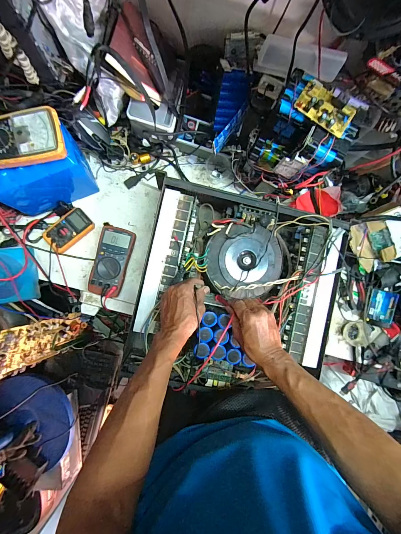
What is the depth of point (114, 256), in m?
0.642
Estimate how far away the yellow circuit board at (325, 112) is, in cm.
43.5
